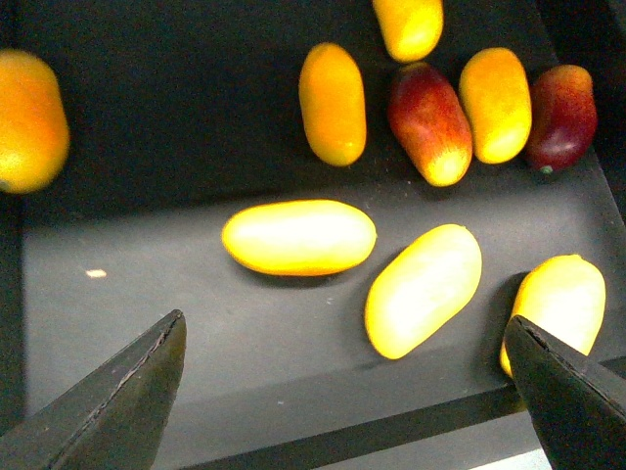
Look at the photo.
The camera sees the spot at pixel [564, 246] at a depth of 37.4 centimeters.
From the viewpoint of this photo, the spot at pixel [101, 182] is 32.9 centimeters away.
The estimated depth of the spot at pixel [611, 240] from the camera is 38.3 centimeters.
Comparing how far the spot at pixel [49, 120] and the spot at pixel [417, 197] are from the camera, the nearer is the spot at pixel [49, 120].
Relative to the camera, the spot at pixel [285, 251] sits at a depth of 28.5 centimeters.
